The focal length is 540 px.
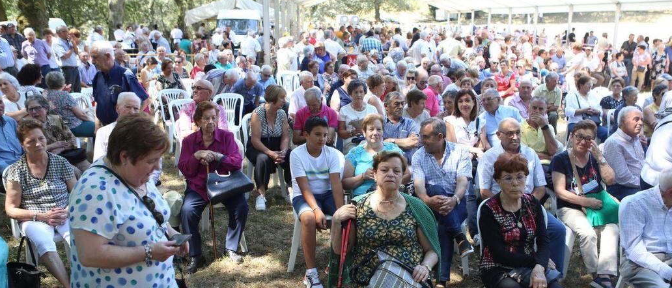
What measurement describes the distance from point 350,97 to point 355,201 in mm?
3415

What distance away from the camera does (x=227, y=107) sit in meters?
6.98

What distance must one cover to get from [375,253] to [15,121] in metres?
3.74

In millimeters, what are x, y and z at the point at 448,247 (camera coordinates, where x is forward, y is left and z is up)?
(3759, -796, -731)

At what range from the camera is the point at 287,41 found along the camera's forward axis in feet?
36.9

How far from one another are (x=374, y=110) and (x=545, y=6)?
16.8 meters

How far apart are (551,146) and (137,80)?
3.94m

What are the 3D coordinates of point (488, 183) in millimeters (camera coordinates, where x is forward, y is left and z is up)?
(3838, -1103, -284)

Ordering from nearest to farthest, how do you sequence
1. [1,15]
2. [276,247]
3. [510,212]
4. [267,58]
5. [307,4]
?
[510,212] → [276,247] → [267,58] → [1,15] → [307,4]

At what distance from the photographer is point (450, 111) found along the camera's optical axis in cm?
603

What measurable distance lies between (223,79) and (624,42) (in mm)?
11843

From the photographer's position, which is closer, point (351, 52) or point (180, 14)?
point (351, 52)

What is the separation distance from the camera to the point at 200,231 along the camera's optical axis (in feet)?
15.6

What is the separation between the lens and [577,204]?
149 inches

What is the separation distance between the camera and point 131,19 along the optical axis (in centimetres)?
2954

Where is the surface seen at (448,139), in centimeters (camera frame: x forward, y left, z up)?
(508, -107, 5)

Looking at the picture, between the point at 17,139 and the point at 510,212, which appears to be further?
the point at 17,139

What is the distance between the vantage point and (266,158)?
547cm

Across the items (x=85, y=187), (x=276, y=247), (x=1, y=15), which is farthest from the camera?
(x=1, y=15)

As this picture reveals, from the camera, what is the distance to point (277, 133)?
5.54 m

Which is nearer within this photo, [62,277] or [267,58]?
[62,277]

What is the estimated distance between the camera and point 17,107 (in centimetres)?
580

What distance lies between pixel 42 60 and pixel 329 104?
6.17 meters
